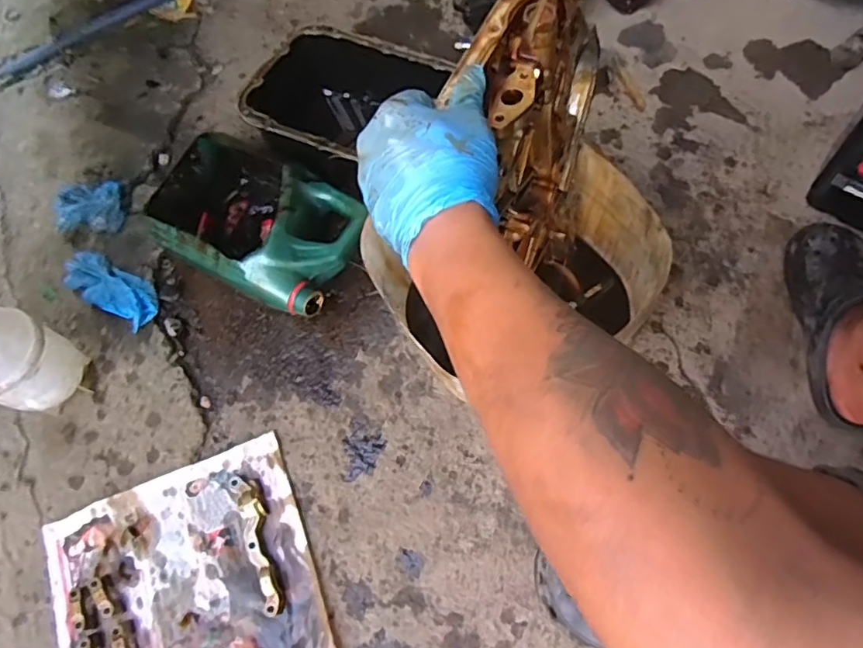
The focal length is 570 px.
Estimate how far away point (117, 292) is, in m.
0.84
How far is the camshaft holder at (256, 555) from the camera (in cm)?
70.5
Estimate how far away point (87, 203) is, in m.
0.87
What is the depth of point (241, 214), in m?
0.74
